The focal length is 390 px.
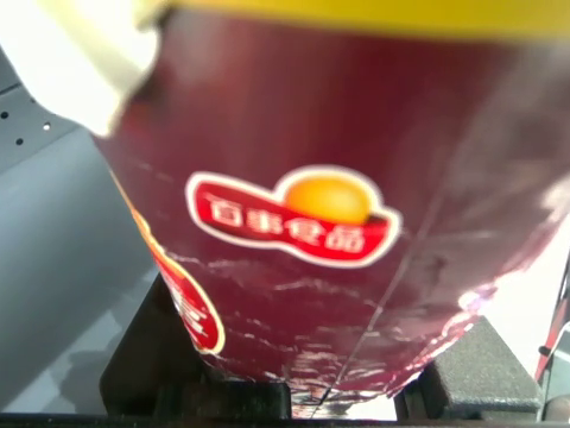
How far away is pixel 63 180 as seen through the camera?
284 millimetres

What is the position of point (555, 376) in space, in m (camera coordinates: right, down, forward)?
(0.261, 0.157, 0.385)

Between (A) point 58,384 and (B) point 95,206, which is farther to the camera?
(B) point 95,206

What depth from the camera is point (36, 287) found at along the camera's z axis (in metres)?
0.23

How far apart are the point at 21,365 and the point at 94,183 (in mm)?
136

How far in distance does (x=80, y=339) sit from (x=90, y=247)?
6.3 cm

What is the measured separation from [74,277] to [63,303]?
0.72 inches

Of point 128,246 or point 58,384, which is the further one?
point 128,246

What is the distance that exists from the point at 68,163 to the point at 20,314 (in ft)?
0.42

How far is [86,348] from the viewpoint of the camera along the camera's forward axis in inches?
8.19

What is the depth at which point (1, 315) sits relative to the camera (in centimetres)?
21.3

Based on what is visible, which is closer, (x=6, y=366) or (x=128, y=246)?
(x=6, y=366)

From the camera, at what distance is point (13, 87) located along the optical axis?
10.41 inches

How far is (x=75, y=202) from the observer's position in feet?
0.89

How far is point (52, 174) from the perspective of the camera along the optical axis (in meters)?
0.28

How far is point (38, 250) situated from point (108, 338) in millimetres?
82

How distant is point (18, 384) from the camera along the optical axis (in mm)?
192

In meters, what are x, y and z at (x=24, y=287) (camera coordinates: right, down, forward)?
(-0.158, 0.044, 0.226)

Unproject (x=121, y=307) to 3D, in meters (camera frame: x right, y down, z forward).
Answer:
(-0.098, 0.056, 0.226)

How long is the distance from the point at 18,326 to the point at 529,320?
451mm

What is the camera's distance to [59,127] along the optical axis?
31.0cm
